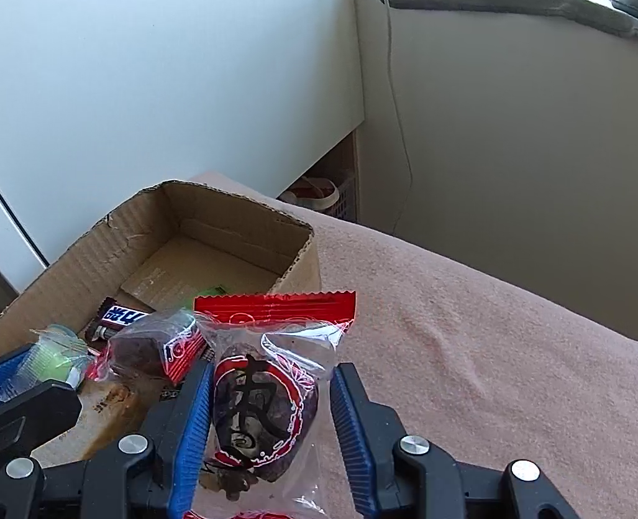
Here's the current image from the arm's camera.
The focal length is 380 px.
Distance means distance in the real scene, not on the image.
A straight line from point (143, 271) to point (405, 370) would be 9 inches long.
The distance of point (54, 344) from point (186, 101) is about 14 inches.
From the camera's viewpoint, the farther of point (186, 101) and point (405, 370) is point (186, 101).
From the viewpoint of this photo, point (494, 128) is 23 inches away.
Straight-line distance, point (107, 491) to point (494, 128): 27 inches.
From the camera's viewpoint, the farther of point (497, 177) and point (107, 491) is point (497, 177).
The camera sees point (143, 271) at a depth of 12 inches.
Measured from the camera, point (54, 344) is 4 inches away.
